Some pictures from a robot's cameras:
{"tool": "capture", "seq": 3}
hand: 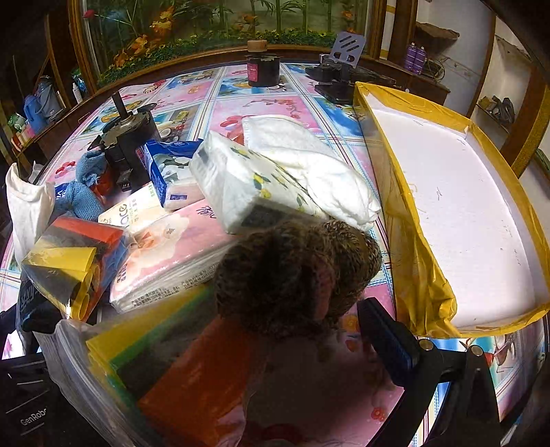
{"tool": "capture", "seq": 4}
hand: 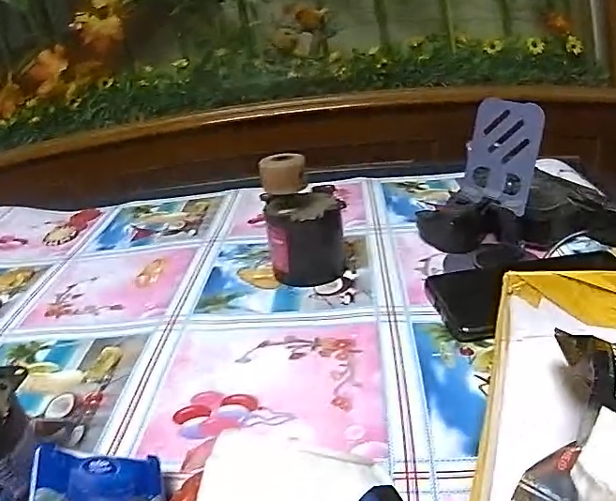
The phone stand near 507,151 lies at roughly 39.7 cm from the camera.
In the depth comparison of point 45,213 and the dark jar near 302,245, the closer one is the dark jar near 302,245.
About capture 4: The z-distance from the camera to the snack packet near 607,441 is 19.0 cm.
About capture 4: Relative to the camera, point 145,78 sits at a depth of 135.3 cm.
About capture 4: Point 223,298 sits 42.2 cm from the camera.
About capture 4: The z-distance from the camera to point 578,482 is 18.6 cm.
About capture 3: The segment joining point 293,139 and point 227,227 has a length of 9.6 cm.
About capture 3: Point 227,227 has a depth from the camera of 8.1 cm.
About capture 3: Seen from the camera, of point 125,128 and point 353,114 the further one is point 353,114.
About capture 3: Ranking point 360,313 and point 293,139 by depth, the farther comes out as point 293,139.
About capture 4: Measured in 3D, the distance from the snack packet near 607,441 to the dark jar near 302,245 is 26.6 cm.
